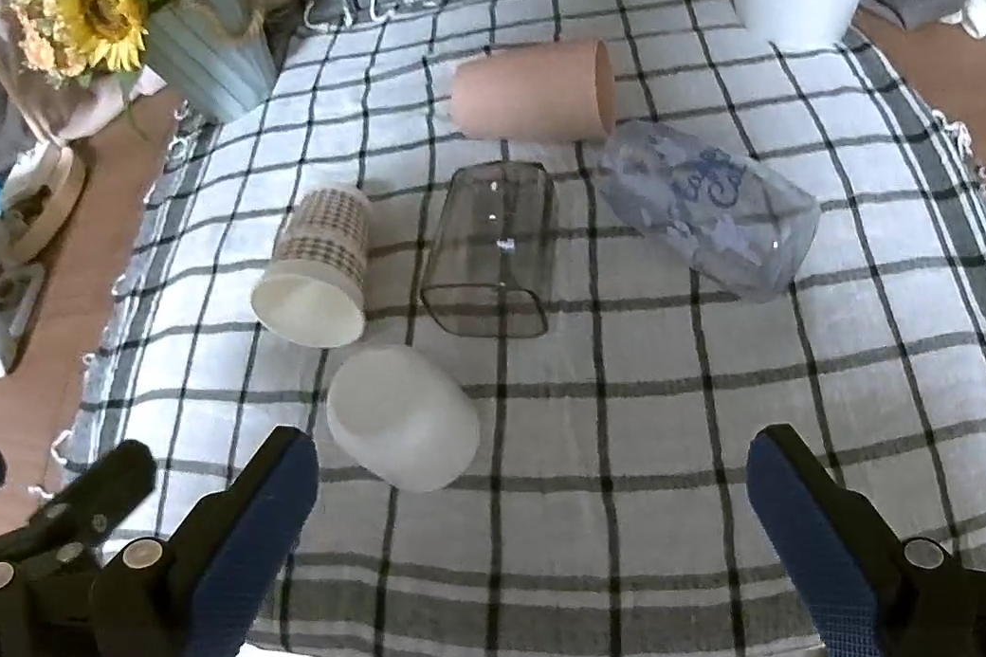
physical length of the white cup at [309, 297] ... 10.1 centimeters
farther target (the white cup at [309, 297], the checked cloth at [598, 537]) ... The white cup
